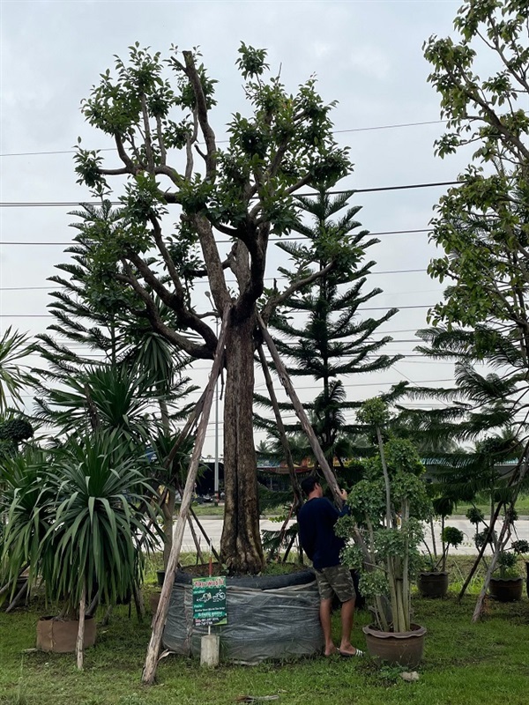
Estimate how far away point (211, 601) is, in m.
5.301
